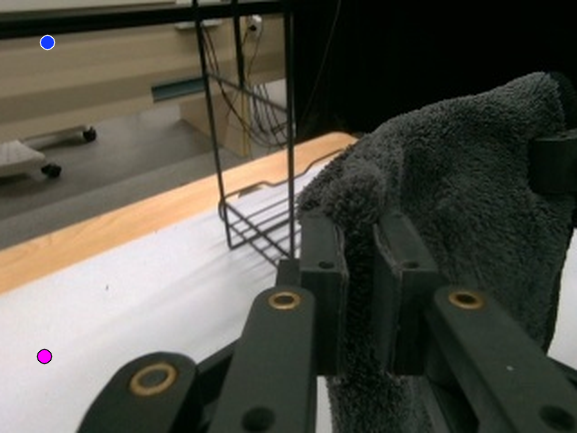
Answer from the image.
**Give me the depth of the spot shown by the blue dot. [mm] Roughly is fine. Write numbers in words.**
one thousand one hundred ninety-three millimetres

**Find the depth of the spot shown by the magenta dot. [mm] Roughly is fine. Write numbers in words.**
three hundred twenty-four millimetres

